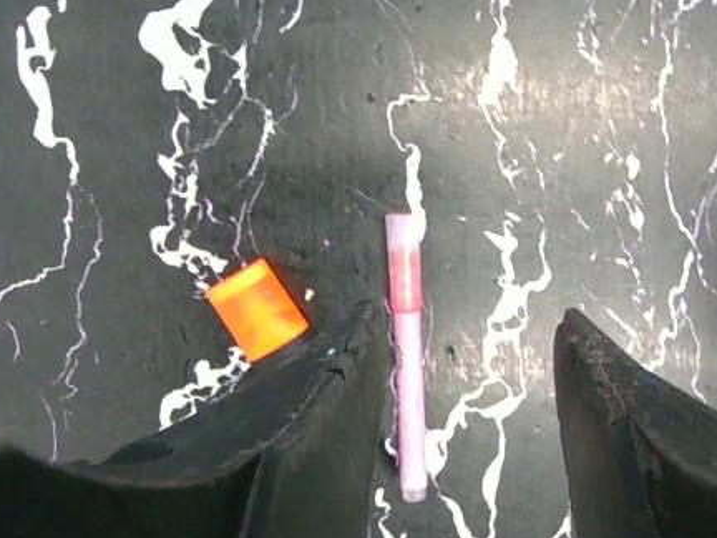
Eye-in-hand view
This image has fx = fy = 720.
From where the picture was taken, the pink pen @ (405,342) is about 0.292m away.
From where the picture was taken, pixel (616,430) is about 0.081m away.
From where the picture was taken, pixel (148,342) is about 0.308m away.
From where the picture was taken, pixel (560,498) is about 0.308m away.
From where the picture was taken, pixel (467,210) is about 0.290m away.
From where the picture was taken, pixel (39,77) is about 0.293m away.
